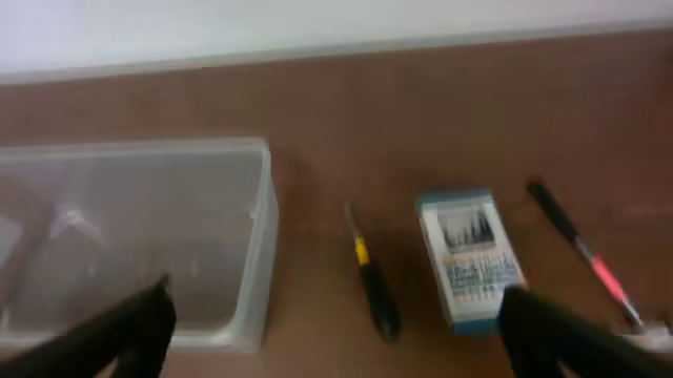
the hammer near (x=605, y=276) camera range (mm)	325
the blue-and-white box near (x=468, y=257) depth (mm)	324
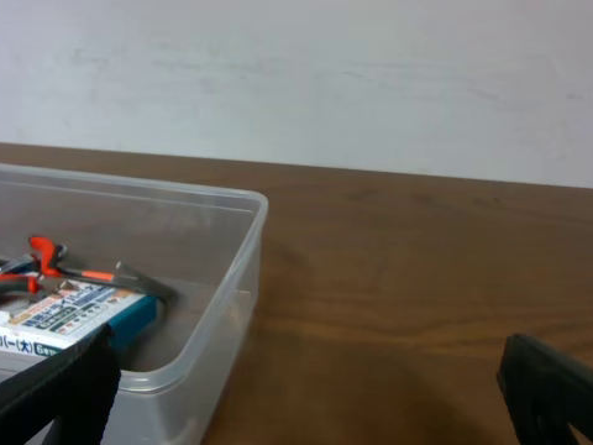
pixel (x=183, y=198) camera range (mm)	330
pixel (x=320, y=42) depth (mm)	507
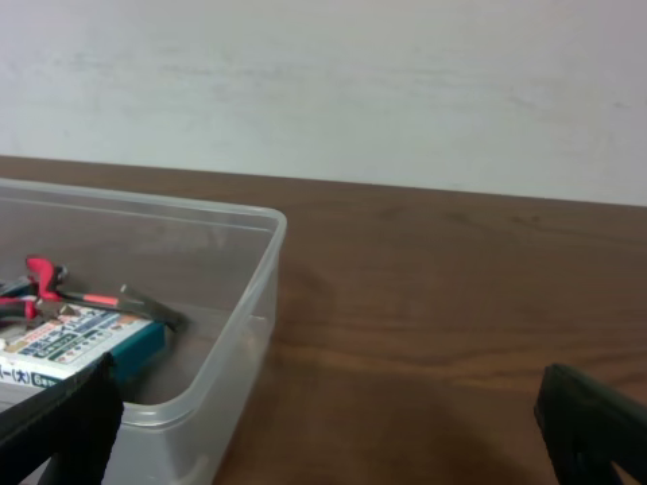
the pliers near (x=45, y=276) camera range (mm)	343
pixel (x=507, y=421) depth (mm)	293
